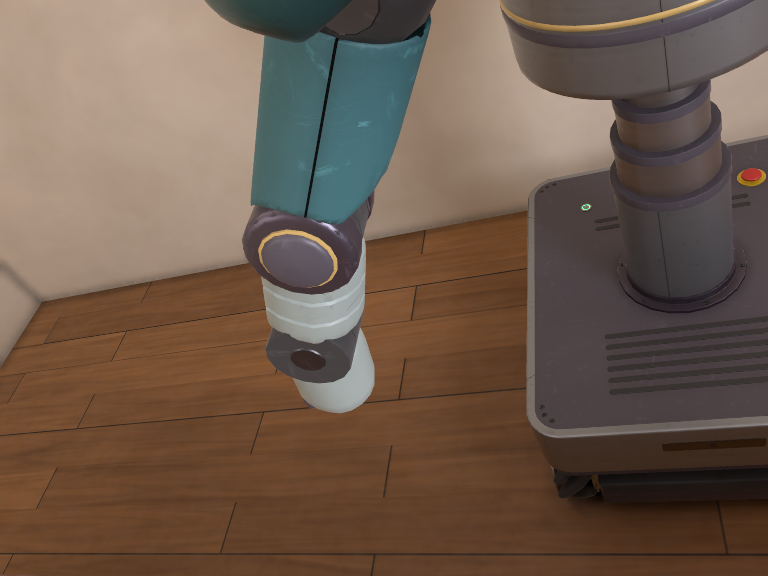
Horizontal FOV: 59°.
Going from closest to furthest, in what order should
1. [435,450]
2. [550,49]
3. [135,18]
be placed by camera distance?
[550,49] → [435,450] → [135,18]

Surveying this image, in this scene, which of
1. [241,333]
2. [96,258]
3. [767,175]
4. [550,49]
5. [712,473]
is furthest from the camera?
[96,258]

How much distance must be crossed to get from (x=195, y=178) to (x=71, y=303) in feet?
2.775

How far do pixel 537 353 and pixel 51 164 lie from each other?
155.8cm

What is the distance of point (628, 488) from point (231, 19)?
116.1cm

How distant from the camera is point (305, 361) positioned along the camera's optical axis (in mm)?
240

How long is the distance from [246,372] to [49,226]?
90.5 cm

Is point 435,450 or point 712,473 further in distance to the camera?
point 435,450

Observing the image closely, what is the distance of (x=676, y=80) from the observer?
731mm

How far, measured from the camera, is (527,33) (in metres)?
0.786

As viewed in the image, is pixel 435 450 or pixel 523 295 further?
pixel 523 295

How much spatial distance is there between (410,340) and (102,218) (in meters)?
1.105

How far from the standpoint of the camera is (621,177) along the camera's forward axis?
1.015 metres

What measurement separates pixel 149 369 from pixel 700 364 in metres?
1.528

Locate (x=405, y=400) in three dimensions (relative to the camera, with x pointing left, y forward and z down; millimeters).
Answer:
(-50, 1558, 261)

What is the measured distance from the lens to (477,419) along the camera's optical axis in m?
1.450

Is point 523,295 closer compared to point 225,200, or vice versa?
point 523,295

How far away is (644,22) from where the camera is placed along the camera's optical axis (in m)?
0.688

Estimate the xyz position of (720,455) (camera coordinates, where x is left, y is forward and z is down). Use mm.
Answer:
(-506, 1012, 252)

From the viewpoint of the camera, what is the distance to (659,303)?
1.129 m

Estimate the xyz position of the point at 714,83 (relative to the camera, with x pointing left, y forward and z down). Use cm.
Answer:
(-73.2, 149.0, -45.3)

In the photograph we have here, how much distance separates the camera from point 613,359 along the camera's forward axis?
1.096 meters

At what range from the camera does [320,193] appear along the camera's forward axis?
0.175 metres
